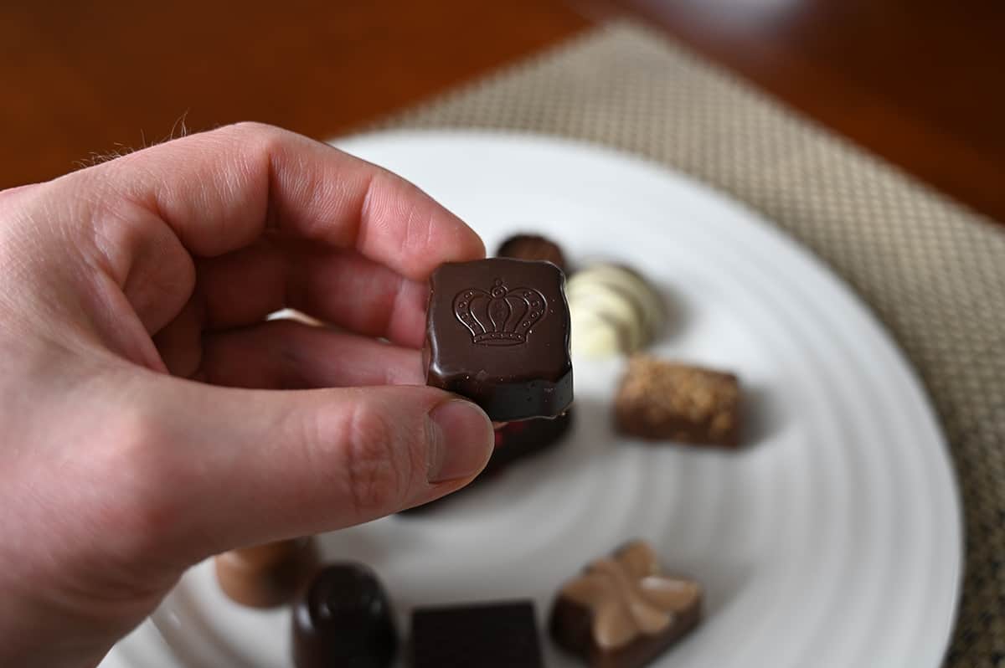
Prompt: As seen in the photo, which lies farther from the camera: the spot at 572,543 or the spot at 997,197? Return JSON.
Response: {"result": "spot at 997,197"}

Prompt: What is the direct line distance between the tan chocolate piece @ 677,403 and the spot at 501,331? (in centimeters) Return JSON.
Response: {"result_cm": 8.7}

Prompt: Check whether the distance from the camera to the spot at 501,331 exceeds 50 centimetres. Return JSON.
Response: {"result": false}

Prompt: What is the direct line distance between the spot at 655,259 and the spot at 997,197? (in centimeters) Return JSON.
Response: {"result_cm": 11.1}

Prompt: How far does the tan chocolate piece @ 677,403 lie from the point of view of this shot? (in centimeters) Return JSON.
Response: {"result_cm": 33.5}

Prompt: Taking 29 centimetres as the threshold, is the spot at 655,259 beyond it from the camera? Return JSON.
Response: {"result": true}

